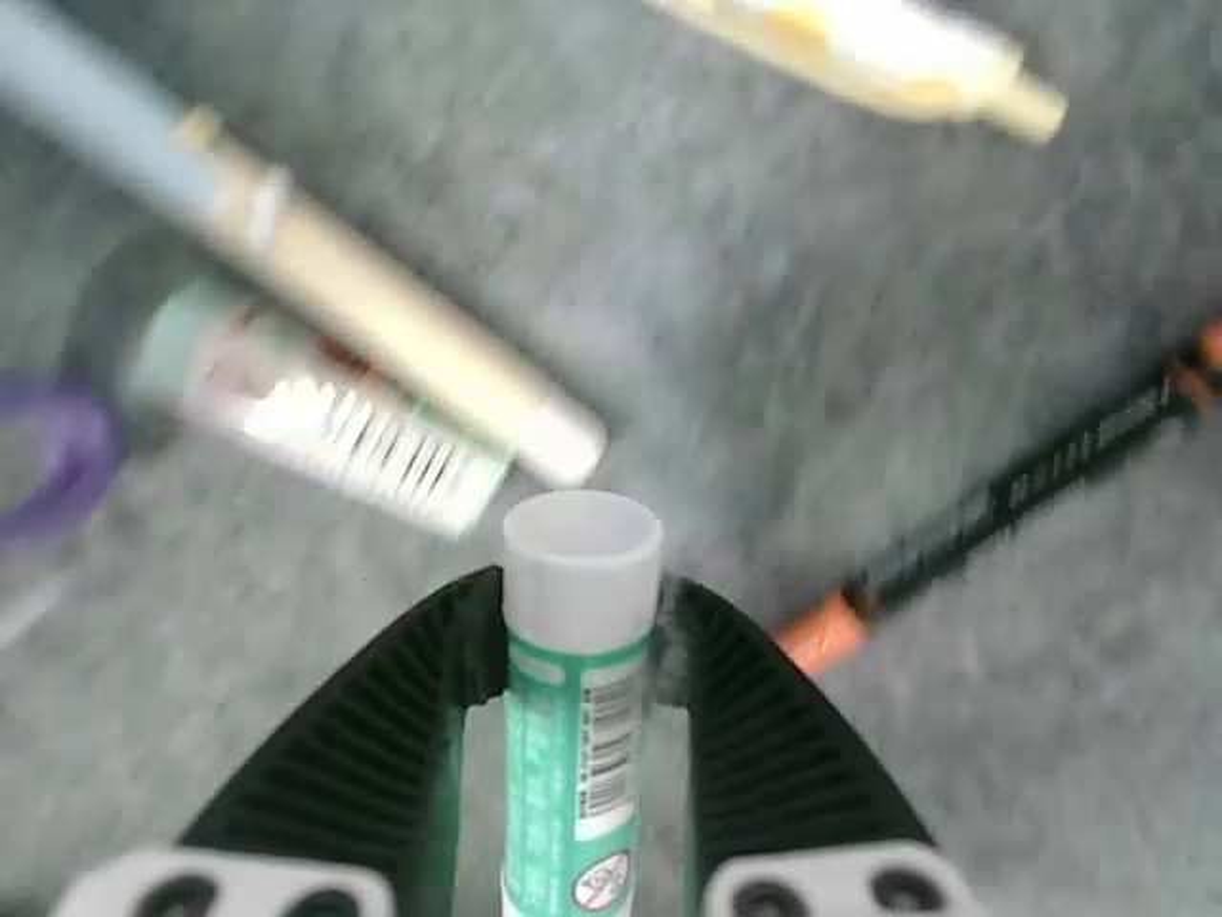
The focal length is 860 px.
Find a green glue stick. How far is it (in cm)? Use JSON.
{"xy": [579, 658], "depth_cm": 11.6}
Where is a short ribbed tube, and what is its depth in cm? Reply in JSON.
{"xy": [314, 405], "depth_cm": 15.0}
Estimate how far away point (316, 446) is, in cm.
15.1
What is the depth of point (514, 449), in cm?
15.8
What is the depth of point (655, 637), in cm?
12.3
